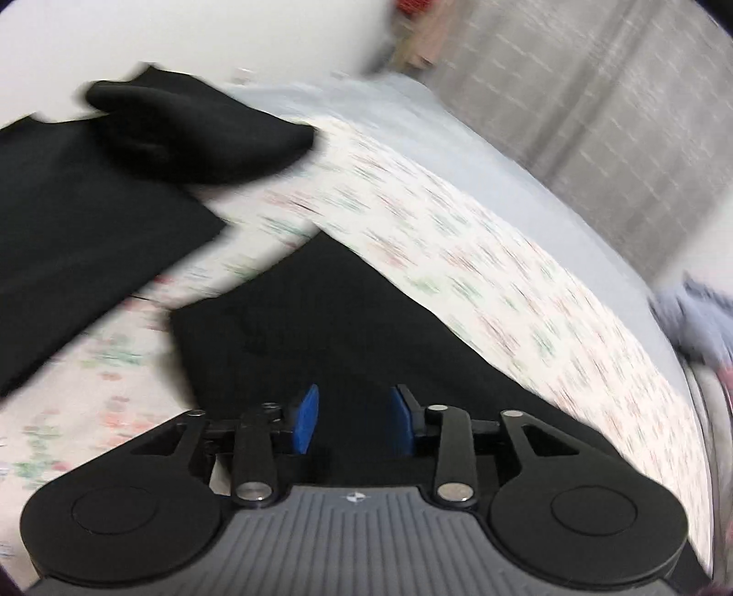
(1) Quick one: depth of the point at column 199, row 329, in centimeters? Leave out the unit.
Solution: 21.4
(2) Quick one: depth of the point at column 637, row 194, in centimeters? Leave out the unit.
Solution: 154.1
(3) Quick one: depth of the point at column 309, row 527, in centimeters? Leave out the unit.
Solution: 5.0
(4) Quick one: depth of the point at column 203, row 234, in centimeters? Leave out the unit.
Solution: 25.3
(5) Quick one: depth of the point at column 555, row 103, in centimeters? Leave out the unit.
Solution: 154.6
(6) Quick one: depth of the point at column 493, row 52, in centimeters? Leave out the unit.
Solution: 155.8
